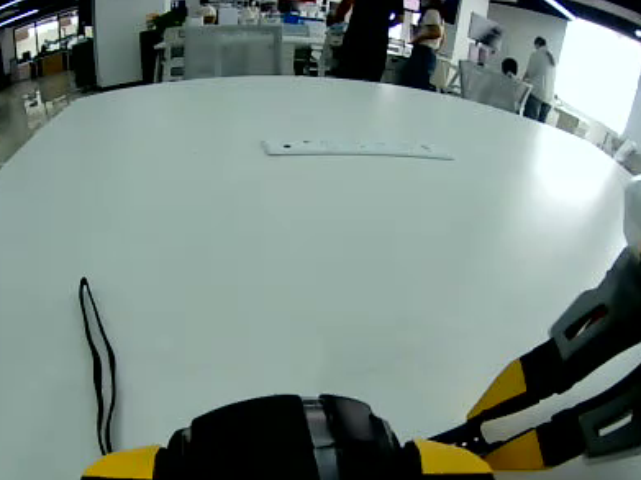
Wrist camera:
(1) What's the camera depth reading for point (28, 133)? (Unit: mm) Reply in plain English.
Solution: Depth: 2616 millimetres.
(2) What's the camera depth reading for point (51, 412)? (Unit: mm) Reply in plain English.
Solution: Depth: 137 millimetres.
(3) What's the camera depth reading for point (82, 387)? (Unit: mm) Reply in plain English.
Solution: Depth: 155 millimetres.
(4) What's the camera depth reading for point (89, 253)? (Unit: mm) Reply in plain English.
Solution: Depth: 249 millimetres.
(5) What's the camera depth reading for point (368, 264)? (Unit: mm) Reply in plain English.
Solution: Depth: 278 millimetres.
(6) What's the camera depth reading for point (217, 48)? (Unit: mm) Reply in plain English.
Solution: Depth: 1345 millimetres.
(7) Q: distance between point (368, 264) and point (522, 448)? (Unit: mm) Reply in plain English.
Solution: About 182 millimetres.
